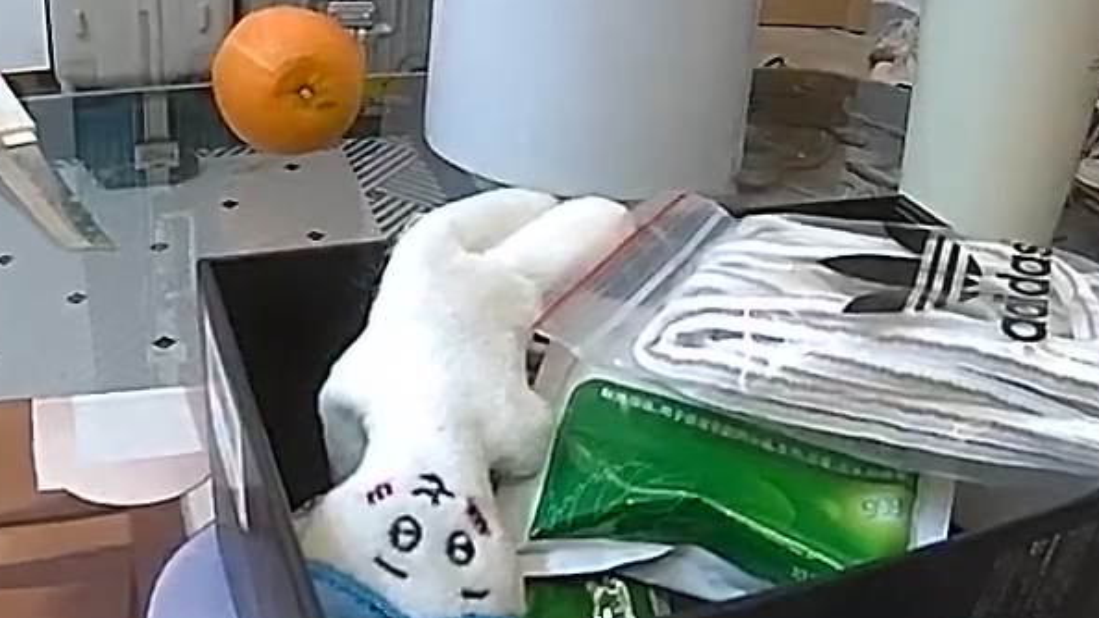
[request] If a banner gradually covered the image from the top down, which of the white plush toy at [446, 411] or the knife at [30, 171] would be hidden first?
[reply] the knife
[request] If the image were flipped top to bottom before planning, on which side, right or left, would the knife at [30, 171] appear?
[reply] left
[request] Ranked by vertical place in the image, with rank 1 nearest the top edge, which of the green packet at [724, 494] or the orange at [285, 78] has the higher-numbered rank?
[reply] the green packet
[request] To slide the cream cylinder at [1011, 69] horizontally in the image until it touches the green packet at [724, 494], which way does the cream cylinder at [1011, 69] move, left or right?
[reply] left
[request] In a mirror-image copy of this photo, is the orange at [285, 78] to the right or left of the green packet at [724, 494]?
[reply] right
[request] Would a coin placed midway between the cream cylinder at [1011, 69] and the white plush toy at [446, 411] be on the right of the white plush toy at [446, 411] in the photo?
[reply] yes
